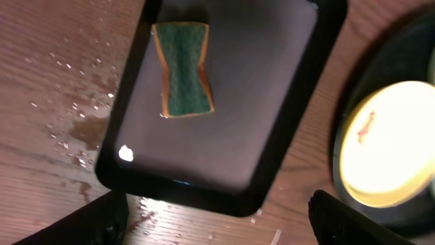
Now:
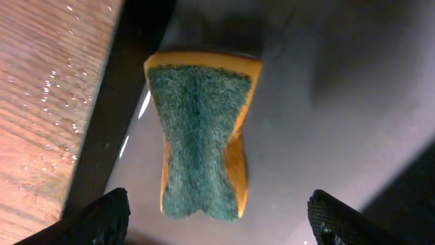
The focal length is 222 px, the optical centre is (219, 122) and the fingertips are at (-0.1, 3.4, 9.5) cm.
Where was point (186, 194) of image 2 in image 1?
[181, 98]
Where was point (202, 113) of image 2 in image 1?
[184, 49]
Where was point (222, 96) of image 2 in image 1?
[193, 35]
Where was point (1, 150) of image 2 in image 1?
[44, 105]
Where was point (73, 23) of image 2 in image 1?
[103, 14]
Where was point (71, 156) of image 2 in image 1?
[97, 102]
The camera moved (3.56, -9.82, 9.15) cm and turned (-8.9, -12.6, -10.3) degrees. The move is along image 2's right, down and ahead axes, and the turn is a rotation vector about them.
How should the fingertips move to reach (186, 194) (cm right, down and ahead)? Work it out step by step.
In image 1: (181, 98)
Lens distortion: small
Corrected for the turn = (181, 98) rotated by (8.9, 12.6, 10.3) degrees = (238, 61)
Shift in y = 61 - 194 = -133 px
Pixels from centre = 61 - 122 = -61 px
Depth = (focal length * move down - pixels from centre * move ahead) / shift = (222 * (-9.82) - (-61) * 9.15) / (-133) = (-2180.04 - (-558.15)) / (-133) = -1621.89 / (-133) = 12.2 cm
Right of the camera = (x - centre x) * depth / focal length = (186 - 219) * 12.2 / 222 = -1.8 cm
Down from the camera = (y - centre y) * depth / focal length = (194 - 122) * 12.2 / 222 = 4.0 cm
Offset = (right, down, depth) - fingertips = (-1.8, 4.0, 12.2) - (-0.1, 3.4, 9.5) = (-1.7, 0.6, 2.7) cm
Is that point where the fingertips would close? no
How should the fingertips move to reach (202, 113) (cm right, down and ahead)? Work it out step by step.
In image 1: (184, 49)
Lens distortion: small
Corrected for the turn = (184, 49) rotated by (8.9, 12.6, 10.3) degrees = (250, 8)
Shift in y = 8 - 113 = -105 px
Pixels from centre = 8 - 122 = -114 px
Depth = (focal length * move down - pixels from centre * move ahead) / shift = (222 * (-9.82) - (-114) * 9.15) / (-105) = (-2180.04 - (-1043.1)) / (-105) = -1136.94 / (-105) = 10.8 cm
Right of the camera = (x - centre x) * depth / focal length = (202 - 219) * 10.8 / 222 = -0.8 cm
Down from the camera = (y - centre y) * depth / focal length = (113 - 122) * 10.8 / 222 = -0.4 cm
Offset = (right, down, depth) - fingertips = (-0.8, -0.4, 10.8) - (-0.1, 3.4, 9.5) = (-0.7, -3.8, 1.3) cm
Is that point where the fingertips would close? no
